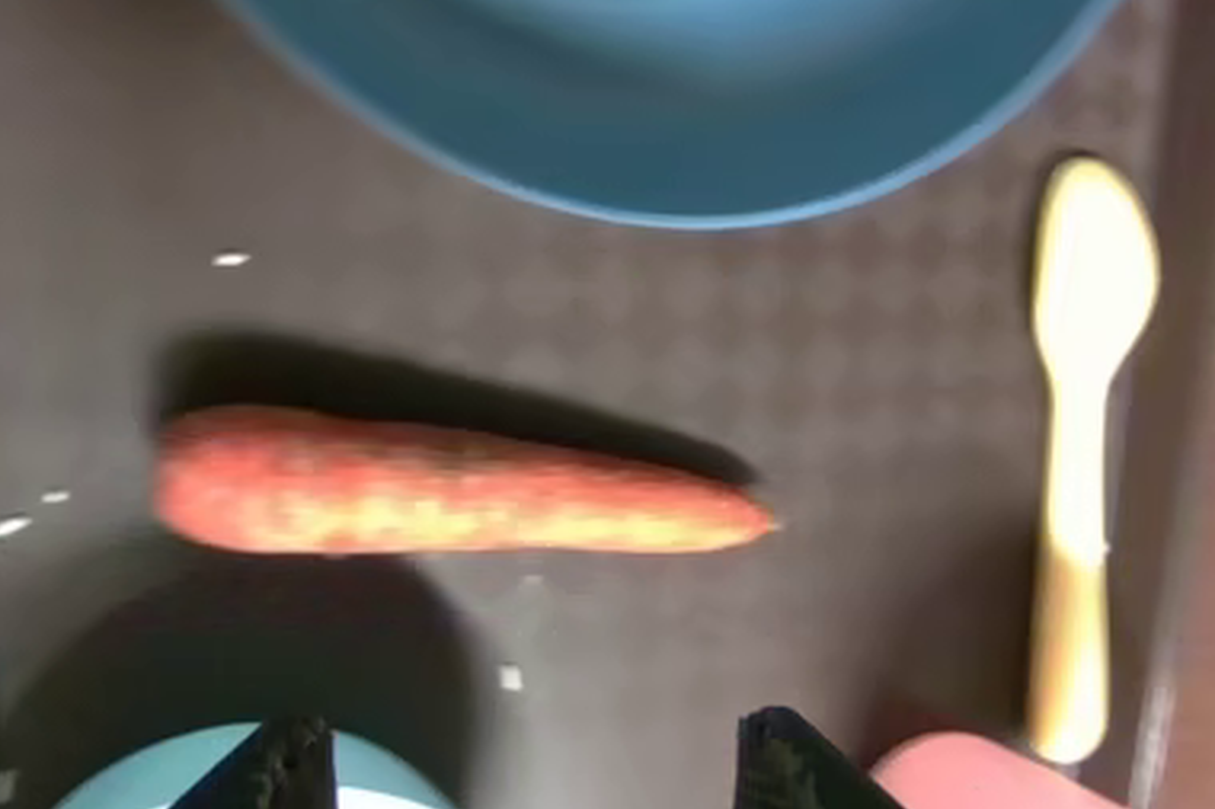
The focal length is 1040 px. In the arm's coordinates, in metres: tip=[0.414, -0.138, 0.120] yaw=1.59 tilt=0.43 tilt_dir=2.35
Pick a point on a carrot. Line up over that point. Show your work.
Carrot: pixel (279, 478)
Spot straight below the gripper: (345, 498)
Error right in the image ≈ -0.011 m
Error up in the image ≈ 0.004 m
Image right, in the arm's axes = (cos(yaw), sin(yaw)) = (cos(1.59), sin(1.59)) = (-0.019, 1.000)
Image up, in the arm's axes = (-sin(yaw), cos(yaw)) = (-1.000, -0.019)
Move = error right × image right + error up × image up = -0.011 × (-0.019, 1.000) + 0.004 × (-1.000, -0.019) = (-0.004, -0.011) m
Goal = tip + move = (0.414, -0.138) + (-0.004, -0.011) = (0.410, -0.149) m
Length of the move = √((-0.004)² + (-0.011)²) = 0.012 m
Lined up before moving (within 0.02 m)? 0.012 < 0.02, so yes
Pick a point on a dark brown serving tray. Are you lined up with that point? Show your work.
Dark brown serving tray: pixel (87, 142)
Spot straight below the gripper: (345, 498)
Error right in the image ≈ -0.042 m
Error up in the image ≈ 0.063 m
Image right, in the arm's axes = (cos(yaw), sin(yaw)) = (cos(1.59), sin(1.59)) = (-0.019, 1.000)
Image up, in the arm's axes = (-sin(yaw), cos(yaw)) = (-1.000, -0.019)
Move = error right × image right + error up × image up = -0.042 × (-0.019, 1.000) + 0.063 × (-1.000, -0.019) = (-0.062, -0.043) m
Goal = tip + move = (0.414, -0.138) + (-0.062, -0.043) = (0.352, -0.181) m
Length of the move = √((-0.062)² + (-0.043)²) = 0.075 m
Lined up (within 0.02 m)? 0.075 ≥ 0.02, so no
